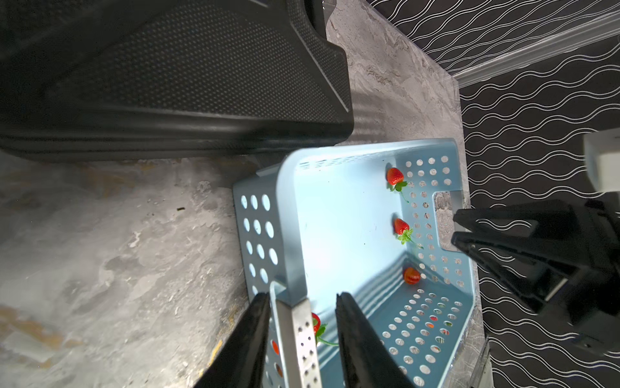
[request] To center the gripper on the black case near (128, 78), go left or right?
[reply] Left.
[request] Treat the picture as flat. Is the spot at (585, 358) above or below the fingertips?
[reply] Below.
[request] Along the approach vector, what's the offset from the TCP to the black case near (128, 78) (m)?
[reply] Approximately 0.025 metres.
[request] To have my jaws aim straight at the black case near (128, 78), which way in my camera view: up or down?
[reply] Up.
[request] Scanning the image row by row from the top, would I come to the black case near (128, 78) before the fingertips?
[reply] Yes.
